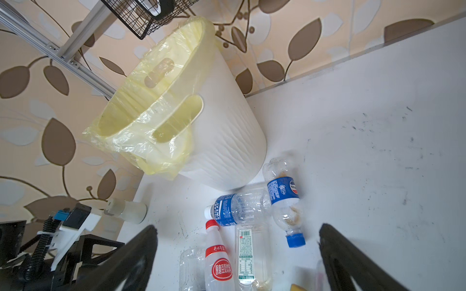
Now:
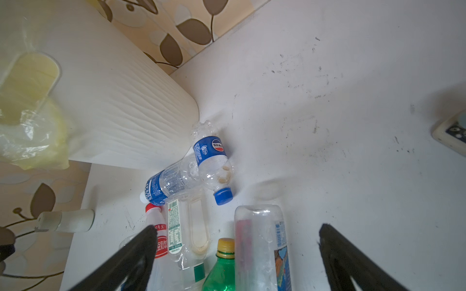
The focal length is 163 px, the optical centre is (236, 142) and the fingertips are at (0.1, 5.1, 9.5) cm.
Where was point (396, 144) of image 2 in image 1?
out of view
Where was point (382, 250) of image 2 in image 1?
out of view
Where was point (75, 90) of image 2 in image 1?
[205, 123]
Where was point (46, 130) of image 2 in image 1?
[179, 150]
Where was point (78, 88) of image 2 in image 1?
[207, 121]
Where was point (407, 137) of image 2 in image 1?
out of view
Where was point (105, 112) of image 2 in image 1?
[214, 140]
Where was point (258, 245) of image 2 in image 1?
out of view
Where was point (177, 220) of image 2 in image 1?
[249, 251]
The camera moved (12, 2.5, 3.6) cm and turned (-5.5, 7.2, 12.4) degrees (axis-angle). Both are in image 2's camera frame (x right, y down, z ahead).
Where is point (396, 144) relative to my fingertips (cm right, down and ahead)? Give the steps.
Same point in image 1: out of view, so can't triangulate
Estimated depth ≈ 21.2 cm
Right of the camera = (x - centre x) × depth / focal length = (396 - 236) × 21.2 / 163 = 20.8 cm
Down from the camera = (y - centre y) × depth / focal length = (144 - 142) × 21.2 / 163 = 0.3 cm
Offset = (right, down, depth) - fingertips = (20.8, 0.3, 21.2) - (0.1, 5.1, 9.5) = (20.7, -4.8, 11.7) cm
Between the fingers? no
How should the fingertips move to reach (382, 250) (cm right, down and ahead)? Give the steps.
Same point in image 1: out of view, so can't triangulate
Estimated depth ≈ 18.9 cm
Right of the camera ≈ 16.9 cm
Down from the camera ≈ 11.7 cm
Offset = (right, down, depth) - fingertips = (16.9, 11.7, 18.9) - (0.1, 5.1, 9.5) = (16.8, 6.6, 9.4) cm
Between the fingers? no
